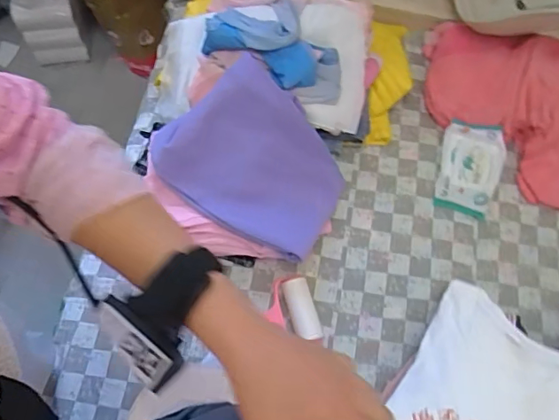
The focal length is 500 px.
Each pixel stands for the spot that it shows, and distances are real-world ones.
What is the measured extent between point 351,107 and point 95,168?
0.630 metres

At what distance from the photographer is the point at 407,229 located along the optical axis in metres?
0.944

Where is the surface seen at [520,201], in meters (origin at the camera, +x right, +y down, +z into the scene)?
(0.451, -0.021, 0.969)

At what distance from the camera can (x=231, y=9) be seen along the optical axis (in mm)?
897

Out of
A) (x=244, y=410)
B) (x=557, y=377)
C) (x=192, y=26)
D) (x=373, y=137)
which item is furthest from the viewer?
(x=373, y=137)

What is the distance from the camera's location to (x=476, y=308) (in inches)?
31.98

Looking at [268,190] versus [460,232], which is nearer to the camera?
[268,190]

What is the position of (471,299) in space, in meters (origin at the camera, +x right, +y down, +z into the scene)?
(0.299, 0.135, 0.818)

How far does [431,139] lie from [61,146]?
82.7cm

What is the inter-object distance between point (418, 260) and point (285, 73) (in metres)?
0.408

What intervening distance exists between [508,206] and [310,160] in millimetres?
398

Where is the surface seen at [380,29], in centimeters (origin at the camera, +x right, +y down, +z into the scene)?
(20.7, -37.3, 100.9)

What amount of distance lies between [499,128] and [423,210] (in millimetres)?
214

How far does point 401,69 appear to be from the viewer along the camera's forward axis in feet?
3.212

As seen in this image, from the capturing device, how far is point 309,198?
843mm

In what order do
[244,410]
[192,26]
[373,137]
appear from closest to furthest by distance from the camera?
1. [244,410]
2. [192,26]
3. [373,137]

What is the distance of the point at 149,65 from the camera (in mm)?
1505

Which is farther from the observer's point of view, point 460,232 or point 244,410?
point 460,232

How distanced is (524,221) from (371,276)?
1.020 ft

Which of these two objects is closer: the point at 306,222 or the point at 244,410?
the point at 244,410

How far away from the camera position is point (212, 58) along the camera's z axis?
2.931ft

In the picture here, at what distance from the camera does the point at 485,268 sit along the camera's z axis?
0.928 metres

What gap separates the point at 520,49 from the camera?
0.933 m
